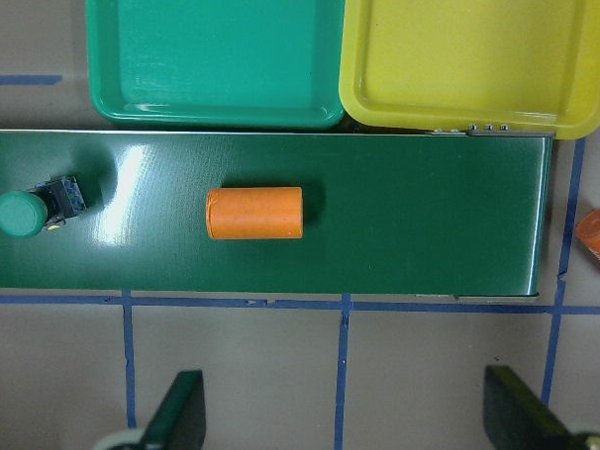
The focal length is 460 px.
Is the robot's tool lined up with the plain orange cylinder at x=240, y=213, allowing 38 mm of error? No
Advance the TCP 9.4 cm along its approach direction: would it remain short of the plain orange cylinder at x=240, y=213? Yes
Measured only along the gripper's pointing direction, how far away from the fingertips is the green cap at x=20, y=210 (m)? Roughly 0.218 m
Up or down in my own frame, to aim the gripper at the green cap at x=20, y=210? Up
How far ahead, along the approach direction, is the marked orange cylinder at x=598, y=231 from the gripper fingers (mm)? Roughly 314 mm
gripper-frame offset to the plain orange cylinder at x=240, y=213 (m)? Left by 0.069 m, up by 0.032 m, forward by 0.230 m
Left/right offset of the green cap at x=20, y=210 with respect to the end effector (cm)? Left by 24.6 cm
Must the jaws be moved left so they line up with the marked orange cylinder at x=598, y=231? No
